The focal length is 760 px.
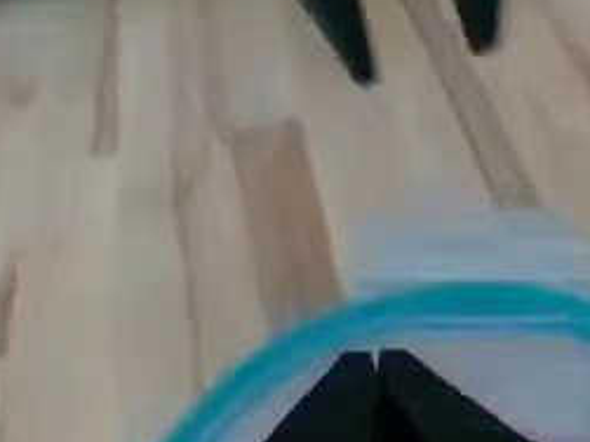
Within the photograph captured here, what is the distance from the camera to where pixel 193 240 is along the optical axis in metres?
0.327

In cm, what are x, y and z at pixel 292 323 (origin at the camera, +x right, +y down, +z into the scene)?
(-0.1, 3.9, 28.8)

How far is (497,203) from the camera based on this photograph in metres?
0.315

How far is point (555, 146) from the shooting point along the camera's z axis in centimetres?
33.1

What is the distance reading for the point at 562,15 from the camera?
1.296 feet

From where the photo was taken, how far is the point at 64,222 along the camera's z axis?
34.8 centimetres

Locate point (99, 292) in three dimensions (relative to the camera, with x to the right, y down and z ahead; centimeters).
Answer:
(-8.0, 3.0, 31.5)

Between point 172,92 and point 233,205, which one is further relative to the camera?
point 172,92

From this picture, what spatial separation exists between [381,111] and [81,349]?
174 mm

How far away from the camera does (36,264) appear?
0.332 metres

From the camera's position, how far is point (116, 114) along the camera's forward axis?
1.302ft

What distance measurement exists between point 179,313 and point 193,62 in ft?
0.554

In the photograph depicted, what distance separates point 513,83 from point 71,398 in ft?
0.796

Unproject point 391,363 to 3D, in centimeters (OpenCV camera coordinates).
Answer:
(1.3, 1.9, 10.0)

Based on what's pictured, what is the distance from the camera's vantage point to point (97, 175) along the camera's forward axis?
36.6 cm

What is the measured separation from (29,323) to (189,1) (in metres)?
0.234

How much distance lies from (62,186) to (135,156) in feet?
0.122

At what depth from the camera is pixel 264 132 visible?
36.8cm
